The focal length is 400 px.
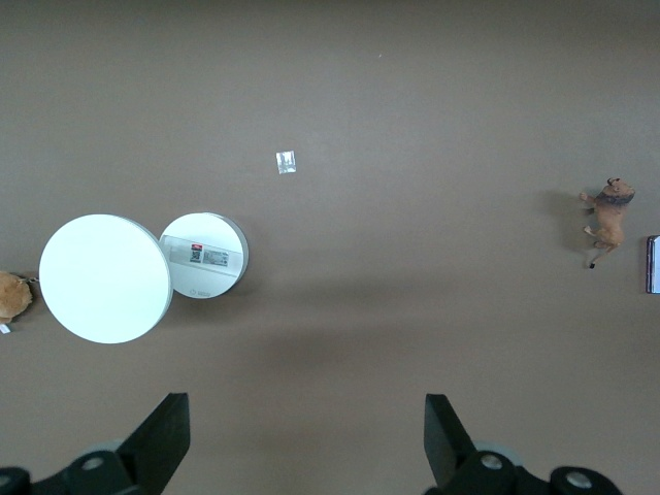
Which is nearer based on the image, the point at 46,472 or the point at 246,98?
the point at 246,98

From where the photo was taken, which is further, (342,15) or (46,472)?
(46,472)

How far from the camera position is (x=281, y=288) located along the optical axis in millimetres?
581

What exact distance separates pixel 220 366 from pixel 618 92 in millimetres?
693

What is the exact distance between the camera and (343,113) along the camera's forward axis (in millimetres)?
555

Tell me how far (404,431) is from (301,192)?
0.393 m

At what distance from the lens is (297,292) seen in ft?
1.910

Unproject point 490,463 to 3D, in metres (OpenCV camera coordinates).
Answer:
(0.041, 0.055, 0.102)

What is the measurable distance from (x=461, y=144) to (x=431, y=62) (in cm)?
12.0

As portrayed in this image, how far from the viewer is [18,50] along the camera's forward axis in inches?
21.18

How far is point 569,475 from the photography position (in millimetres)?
97

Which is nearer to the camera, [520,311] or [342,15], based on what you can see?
[342,15]

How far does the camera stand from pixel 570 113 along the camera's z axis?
56.0cm

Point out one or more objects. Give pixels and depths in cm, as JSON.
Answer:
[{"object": "white round-disc stand", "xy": [105, 278], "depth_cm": 35.2}]

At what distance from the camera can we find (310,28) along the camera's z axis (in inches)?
21.32

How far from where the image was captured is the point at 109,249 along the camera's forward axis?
34.8 cm

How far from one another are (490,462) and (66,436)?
706mm

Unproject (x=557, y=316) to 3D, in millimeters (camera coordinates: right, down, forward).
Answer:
(334, 96, 592)
